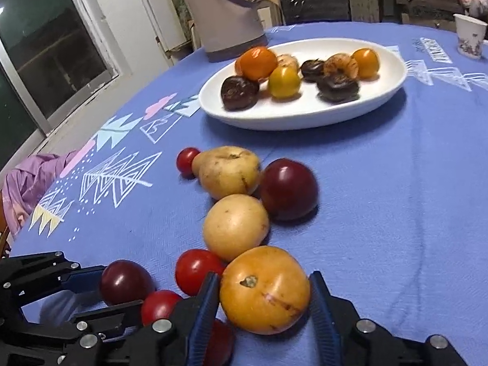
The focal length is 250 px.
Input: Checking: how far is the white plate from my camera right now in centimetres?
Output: 19.8
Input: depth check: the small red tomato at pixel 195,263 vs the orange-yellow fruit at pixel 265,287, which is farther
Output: small red tomato
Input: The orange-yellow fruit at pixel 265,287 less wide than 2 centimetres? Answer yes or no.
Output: no
